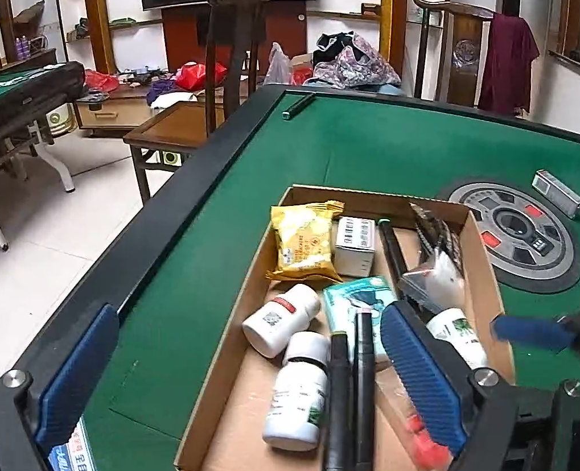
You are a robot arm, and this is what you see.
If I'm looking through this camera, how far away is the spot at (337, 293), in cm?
Around 27 centimetres.
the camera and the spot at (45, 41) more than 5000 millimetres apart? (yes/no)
no
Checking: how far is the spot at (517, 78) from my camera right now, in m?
Roughly 1.03 metres from the viewpoint.
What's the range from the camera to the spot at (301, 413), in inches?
It's 7 inches away.
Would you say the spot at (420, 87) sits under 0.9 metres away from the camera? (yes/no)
no
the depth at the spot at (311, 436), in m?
Close to 0.18 metres.
